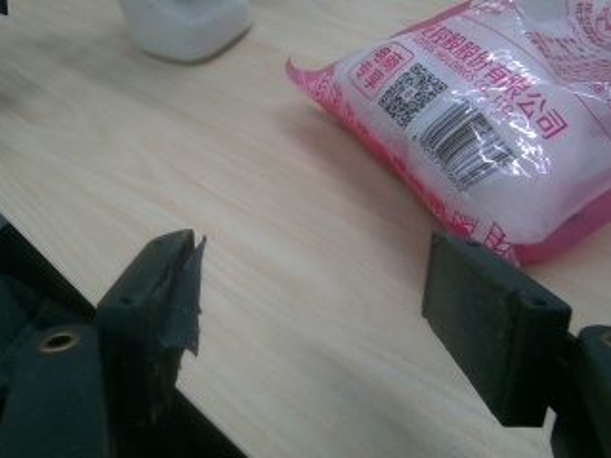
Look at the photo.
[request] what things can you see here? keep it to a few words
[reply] a pink and white bag, a white object, a wooden-looking table and gripper jaws
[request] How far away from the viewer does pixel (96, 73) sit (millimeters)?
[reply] About 282 mm.
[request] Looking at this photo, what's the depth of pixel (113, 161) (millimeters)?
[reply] That's 223 mm.
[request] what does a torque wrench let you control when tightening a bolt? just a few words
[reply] how much twisting force you apply
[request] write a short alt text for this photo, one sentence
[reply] dark gripper jaws open above a light wood-look table with a pink and white plastic package nearby.
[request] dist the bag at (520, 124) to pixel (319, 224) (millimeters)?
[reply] Approximately 84 mm.
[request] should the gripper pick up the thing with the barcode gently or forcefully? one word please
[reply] gently
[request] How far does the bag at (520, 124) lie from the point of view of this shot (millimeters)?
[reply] About 140 mm.
